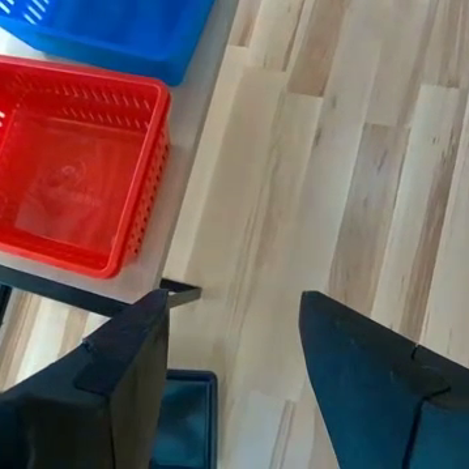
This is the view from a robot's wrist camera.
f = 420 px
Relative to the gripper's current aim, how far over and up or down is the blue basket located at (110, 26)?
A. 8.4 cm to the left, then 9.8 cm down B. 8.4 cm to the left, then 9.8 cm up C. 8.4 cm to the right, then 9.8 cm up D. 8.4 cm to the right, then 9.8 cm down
B

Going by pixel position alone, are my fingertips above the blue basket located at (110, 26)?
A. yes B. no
B

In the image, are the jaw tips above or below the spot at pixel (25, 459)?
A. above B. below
A

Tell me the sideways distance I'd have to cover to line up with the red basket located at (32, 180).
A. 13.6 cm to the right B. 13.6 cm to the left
B

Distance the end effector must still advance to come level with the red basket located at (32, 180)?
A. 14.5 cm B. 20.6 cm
B

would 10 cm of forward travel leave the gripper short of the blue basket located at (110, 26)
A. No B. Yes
B

